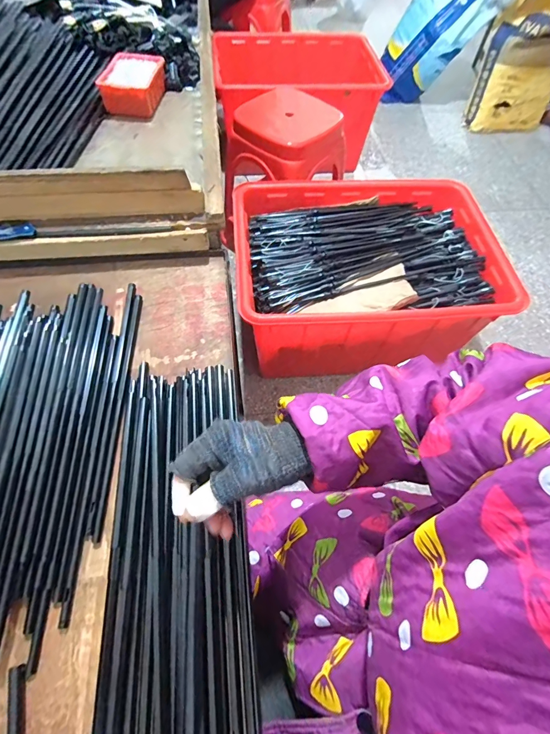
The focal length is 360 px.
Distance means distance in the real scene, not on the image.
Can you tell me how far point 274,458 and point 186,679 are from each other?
0.714ft

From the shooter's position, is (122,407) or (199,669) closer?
(199,669)

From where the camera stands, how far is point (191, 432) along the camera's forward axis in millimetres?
424

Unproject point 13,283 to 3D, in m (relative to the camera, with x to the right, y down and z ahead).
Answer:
(-0.403, -0.129, 0.550)

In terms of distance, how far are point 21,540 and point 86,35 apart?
0.970 metres

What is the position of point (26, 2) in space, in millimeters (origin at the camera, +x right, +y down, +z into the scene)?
(-553, -810, 796)

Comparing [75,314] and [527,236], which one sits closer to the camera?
[75,314]

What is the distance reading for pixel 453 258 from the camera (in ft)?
3.282

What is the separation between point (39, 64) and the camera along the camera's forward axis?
68.3 centimetres

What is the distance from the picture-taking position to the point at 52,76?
27.04 inches

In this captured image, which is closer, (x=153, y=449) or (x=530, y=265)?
(x=153, y=449)

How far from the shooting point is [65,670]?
329 millimetres

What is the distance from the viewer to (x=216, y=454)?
0.302 meters

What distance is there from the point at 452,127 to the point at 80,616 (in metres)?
2.470

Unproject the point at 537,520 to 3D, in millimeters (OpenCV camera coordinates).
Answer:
(134, 78, 182)

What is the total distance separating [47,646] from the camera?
33.6cm

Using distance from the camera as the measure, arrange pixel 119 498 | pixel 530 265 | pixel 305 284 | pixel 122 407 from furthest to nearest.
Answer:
pixel 530 265
pixel 305 284
pixel 122 407
pixel 119 498

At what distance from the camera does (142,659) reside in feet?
1.067

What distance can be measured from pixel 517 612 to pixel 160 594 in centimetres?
30.7

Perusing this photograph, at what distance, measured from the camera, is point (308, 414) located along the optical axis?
1.012ft

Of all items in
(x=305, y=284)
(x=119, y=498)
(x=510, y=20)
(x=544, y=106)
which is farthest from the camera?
(x=544, y=106)

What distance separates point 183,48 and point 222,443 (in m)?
0.981

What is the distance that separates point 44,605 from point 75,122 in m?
0.784
